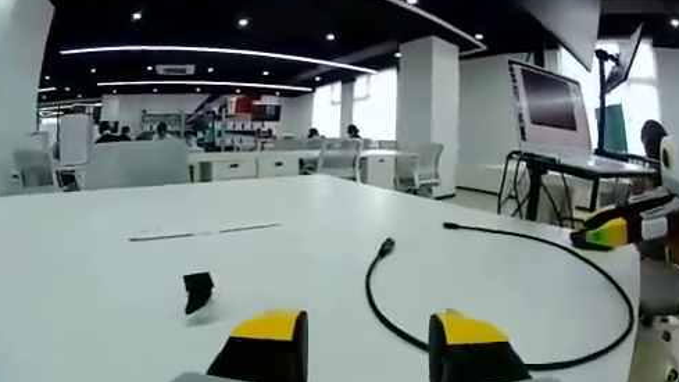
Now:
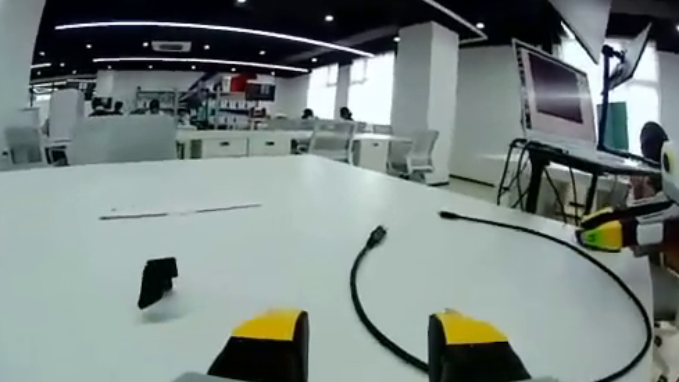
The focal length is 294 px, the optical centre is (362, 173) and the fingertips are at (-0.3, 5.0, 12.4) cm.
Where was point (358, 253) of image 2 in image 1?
[371, 262]
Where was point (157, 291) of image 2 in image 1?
[201, 299]
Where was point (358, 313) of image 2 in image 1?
[374, 311]
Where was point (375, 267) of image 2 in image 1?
[388, 273]
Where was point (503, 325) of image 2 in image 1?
[503, 325]
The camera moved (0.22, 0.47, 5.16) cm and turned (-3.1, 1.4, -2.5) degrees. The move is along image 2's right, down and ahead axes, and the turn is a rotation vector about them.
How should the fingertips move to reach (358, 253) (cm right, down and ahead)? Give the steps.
Same point in image 1: (371, 262)
Lens distortion: small
Without the rotation = (371, 262) rotated by (3.1, -1.4, 2.5) degrees = (360, 245)
Shift in y = 245 − 253 = -8 px, too small to triangulate
Depth by eye ≈ 32.8 cm
Right of the camera ≈ -0.4 cm
Down from the camera ≈ 9.2 cm
Offset = (right, down, depth) − fingertips = (-0.4, 9.2, 32.8) − (-0.3, 5.0, 12.4) = (-0.1, 4.2, 20.4) cm
Would closing now pinch that exact spot? no
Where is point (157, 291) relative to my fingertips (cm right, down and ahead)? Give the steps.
Same point in image 1: (201, 299)
Lens distortion: too large to triangulate
Depth by eye ≈ 18.1 cm
Right of the camera ≈ -16.6 cm
Down from the camera ≈ 9.5 cm
Offset = (right, down, depth) − fingertips = (-16.6, 9.5, 18.1) − (-0.3, 5.0, 12.4) = (-16.3, 4.5, 5.7) cm
Would closing now pinch that exact spot? no
